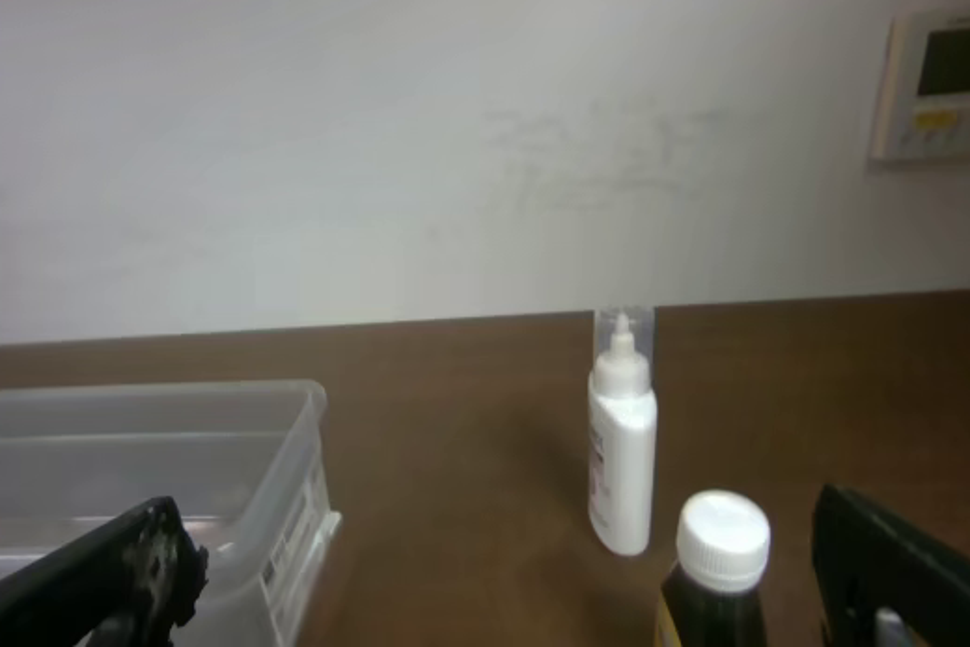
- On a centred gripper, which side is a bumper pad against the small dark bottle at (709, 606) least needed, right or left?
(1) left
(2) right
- (1) left
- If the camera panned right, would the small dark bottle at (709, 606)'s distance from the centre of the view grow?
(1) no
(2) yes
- (1) no
